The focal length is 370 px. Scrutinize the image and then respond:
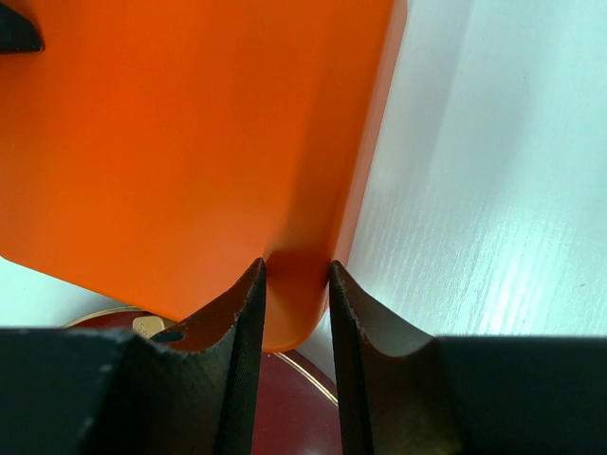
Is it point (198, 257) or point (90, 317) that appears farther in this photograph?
point (90, 317)

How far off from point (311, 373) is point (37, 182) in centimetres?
15.8

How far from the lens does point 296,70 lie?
0.125 meters

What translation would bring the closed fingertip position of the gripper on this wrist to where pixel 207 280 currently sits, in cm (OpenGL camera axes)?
(-3.5, -0.3, 0.5)

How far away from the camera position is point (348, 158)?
126mm

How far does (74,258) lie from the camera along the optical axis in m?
0.159

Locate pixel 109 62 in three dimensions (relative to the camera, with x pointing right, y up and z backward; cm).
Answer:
(-7.6, 6.4, -14.3)

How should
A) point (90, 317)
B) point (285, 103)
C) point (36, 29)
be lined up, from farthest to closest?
point (90, 317)
point (36, 29)
point (285, 103)

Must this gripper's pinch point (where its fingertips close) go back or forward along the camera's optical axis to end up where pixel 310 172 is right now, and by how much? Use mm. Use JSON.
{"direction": "back", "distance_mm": 21}

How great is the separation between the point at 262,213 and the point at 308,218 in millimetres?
17

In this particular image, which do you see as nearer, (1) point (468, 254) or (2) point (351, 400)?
(2) point (351, 400)

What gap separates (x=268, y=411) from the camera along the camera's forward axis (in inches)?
8.53

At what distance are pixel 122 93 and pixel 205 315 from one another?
0.101 m

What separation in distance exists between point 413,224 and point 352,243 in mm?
32

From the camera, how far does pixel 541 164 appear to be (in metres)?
0.167

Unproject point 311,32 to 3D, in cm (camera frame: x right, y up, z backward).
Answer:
(0.2, 6.5, -12.3)

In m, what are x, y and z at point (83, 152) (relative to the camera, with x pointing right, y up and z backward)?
(-0.090, 0.031, -0.150)

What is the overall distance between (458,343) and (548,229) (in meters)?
0.169

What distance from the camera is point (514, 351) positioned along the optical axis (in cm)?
3.3

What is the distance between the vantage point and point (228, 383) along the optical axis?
65 millimetres

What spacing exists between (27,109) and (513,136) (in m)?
0.214

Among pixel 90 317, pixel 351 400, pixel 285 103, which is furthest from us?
pixel 90 317

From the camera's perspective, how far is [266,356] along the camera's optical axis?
21.1 centimetres

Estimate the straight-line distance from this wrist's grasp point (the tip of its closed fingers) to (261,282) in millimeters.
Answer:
29

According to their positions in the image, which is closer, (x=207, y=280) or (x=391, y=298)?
(x=207, y=280)

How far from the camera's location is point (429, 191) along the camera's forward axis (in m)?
0.181

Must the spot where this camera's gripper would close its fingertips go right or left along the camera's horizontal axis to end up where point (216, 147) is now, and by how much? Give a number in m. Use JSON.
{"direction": "left", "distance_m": 0.029}
